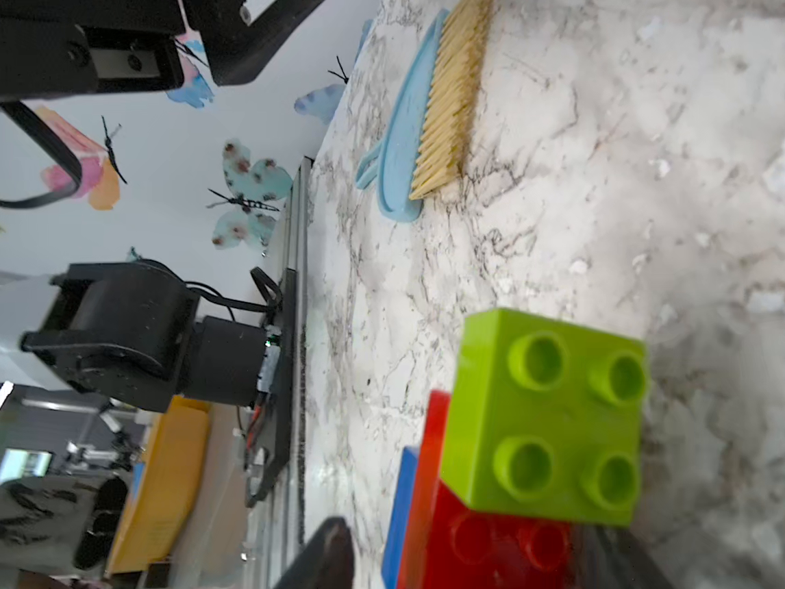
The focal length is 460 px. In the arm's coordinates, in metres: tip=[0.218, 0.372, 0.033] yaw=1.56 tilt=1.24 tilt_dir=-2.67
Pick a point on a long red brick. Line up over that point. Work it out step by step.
Long red brick: pixel (482, 586)
Where the gripper would land: (460, 544)
Error right in the picture ≈ 0.007 m
Error up in the picture ≈ -0.007 m
Picture right, in the arm's axes = (cos(yaw), sin(yaw)) = (cos(1.56), sin(1.56)) = (0.011, 1.000)
Picture up, in the arm's axes = (-sin(yaw), cos(yaw)) = (-1.000, 0.011)
Move = error right * picture right + error up * picture up = 0.007 * (0.011, 1.000) + (-0.007) * (-1.000, 0.011) = (0.007, 0.007) m
New position = tip + move = (0.218, 0.372) + (0.007, 0.007) = (0.225, 0.379) m
Distance to move = sqrt(0.007^2 + 0.007^2) = 0.010 m
Lined up before the move (within 0.02 m)? 0.010 < 0.02, so yes
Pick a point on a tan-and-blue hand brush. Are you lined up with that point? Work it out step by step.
Tan-and-blue hand brush: pixel (436, 101)
Where the gripper would land: (460, 544)
Error right in the picture ≈ -0.053 m
Error up in the picture ≈ 0.192 m
Picture right, in the arm's axes = (cos(yaw), sin(yaw)) = (cos(1.56), sin(1.56)) = (0.011, 1.000)
Picture up, in the arm's axes = (-sin(yaw), cos(yaw)) = (-1.000, 0.011)
Move = error right * picture right + error up * picture up = -0.053 * (0.011, 1.000) + 0.192 * (-1.000, 0.011) = (-0.193, -0.051) m
New position = tip + move = (0.218, 0.372) + (-0.193, -0.051) = (0.025, 0.321) m
Distance to move = sqrt((-0.193)^2 + (-0.051)^2) = 0.200 m
Lined up (within 0.02 m)? 0.200 >= 0.02, so no
